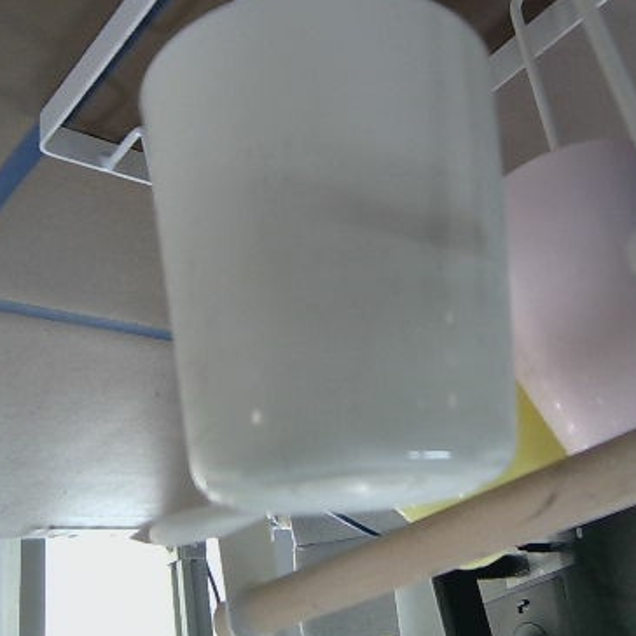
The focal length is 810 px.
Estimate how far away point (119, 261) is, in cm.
39.2
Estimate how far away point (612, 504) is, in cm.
14.0
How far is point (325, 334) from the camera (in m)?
0.14
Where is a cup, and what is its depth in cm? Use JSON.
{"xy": [322, 147], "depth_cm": 14.2}
